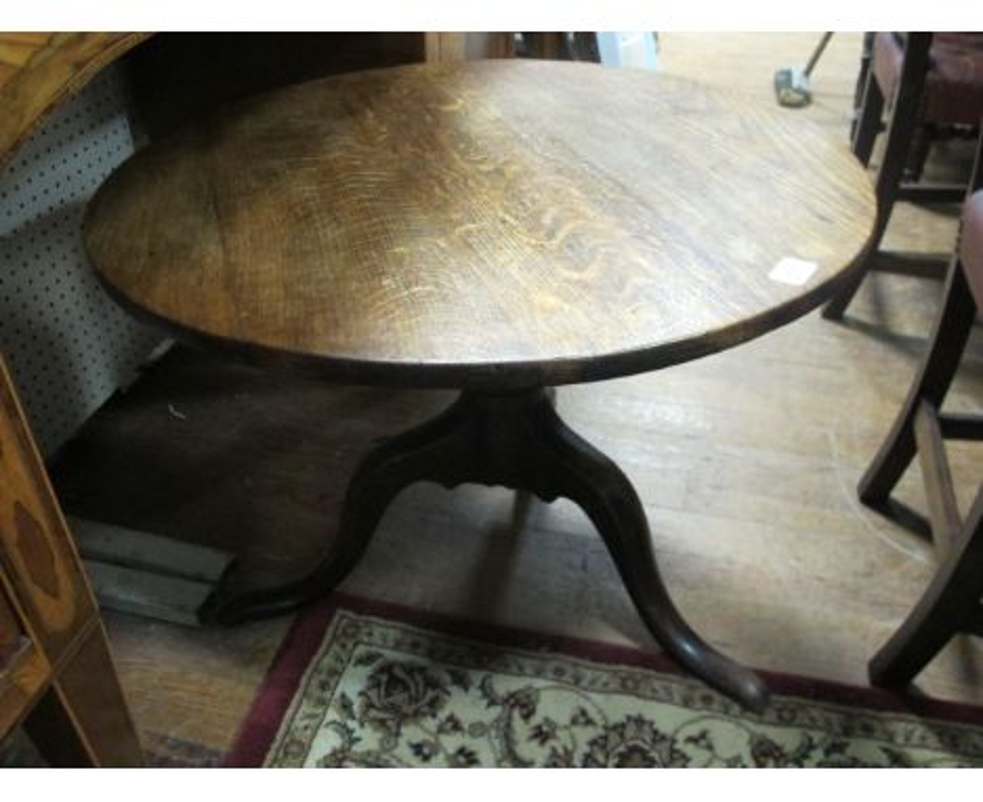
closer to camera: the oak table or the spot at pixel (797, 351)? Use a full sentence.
The oak table and the spot at pixel (797, 351) differ in depth, and the closer of them is the oak table.
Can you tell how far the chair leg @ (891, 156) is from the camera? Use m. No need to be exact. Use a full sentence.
Seen from the camera, the chair leg @ (891, 156) lies at a depth of 2.3 m.
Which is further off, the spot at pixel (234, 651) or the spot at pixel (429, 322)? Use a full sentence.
Measured from the camera, the farther of the spot at pixel (234, 651) and the spot at pixel (429, 322) is the spot at pixel (234, 651).
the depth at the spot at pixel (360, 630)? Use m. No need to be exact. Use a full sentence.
The picture puts the spot at pixel (360, 630) at a depth of 1.8 m.
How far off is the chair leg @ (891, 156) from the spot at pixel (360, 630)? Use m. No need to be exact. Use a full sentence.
A string stretched from the spot at pixel (360, 630) to the chair leg @ (891, 156) would measure 1.2 m.
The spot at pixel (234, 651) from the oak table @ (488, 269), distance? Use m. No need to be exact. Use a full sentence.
The spot at pixel (234, 651) and the oak table @ (488, 269) are 0.7 m apart.
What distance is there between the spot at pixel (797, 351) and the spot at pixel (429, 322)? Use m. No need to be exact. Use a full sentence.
A straight line from the spot at pixel (797, 351) to the spot at pixel (429, 322) would be 1.3 m long.
